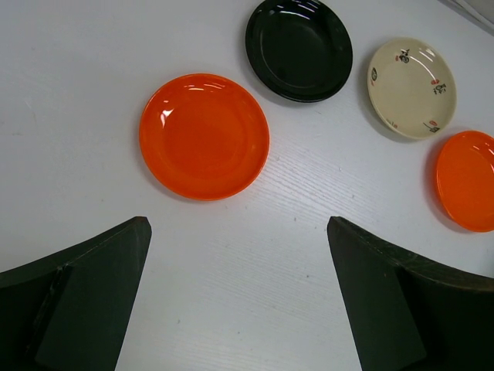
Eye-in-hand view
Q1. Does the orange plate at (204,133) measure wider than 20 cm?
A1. No.

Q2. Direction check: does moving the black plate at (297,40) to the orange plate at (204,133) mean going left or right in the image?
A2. left

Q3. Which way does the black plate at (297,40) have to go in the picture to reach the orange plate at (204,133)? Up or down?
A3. down

